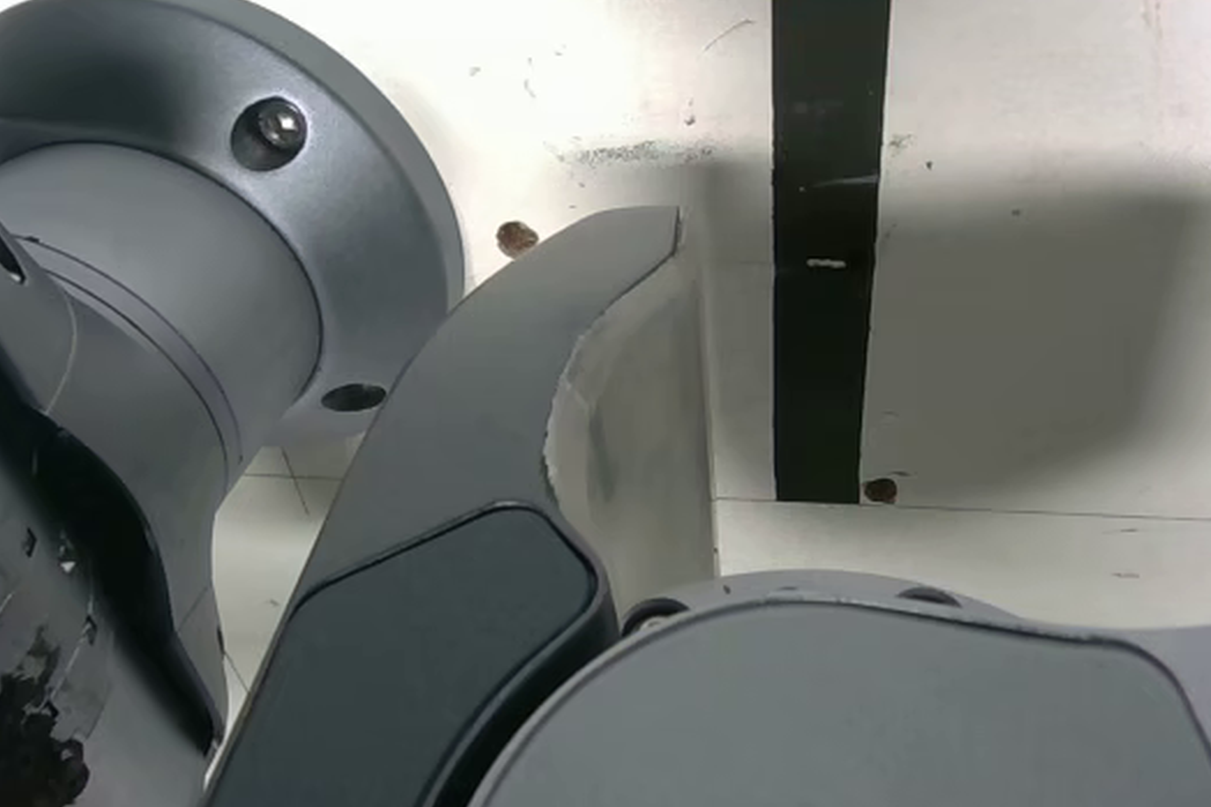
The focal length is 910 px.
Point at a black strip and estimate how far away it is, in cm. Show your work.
Location: (828, 163)
Edge pixels: (773, 154), (881, 154)
Size in pixels = 881 - 773 = 108 px
Real size: about 2.0 cm
Depth = focal length * real size / size in pixels = 910 * 2.0 / 108 = 16.9 cm
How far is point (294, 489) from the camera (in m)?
0.24
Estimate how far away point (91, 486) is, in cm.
12.0
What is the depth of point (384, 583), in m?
0.07
